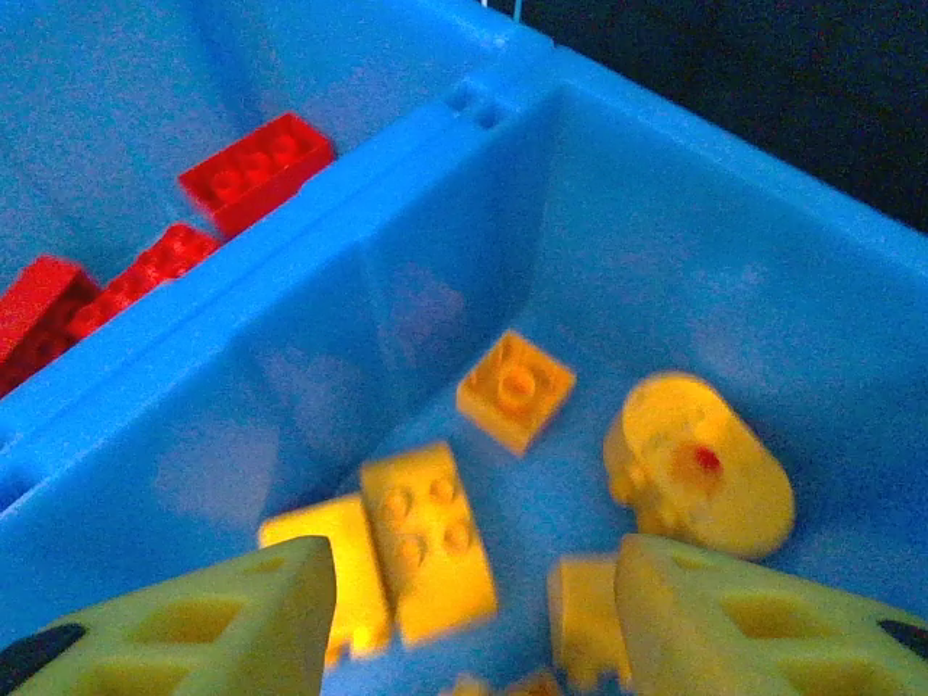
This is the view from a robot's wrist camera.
Distance from the end of the fingers to the yellow brick, please. I need it in inches. No need to be exact. -> 4 in
